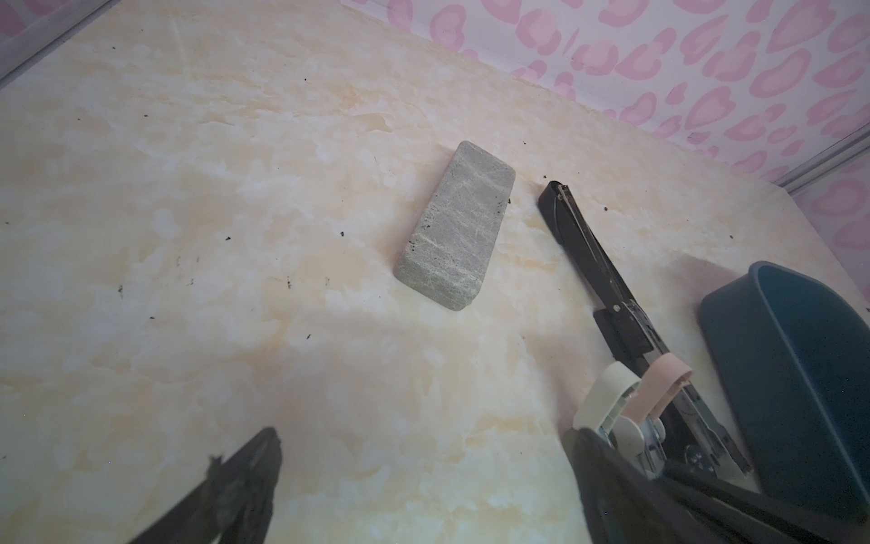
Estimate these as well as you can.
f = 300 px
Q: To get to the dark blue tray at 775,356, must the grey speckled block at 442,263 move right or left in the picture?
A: right
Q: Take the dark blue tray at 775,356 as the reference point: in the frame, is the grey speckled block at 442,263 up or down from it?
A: up
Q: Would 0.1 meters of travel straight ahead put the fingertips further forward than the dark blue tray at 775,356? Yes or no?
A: no
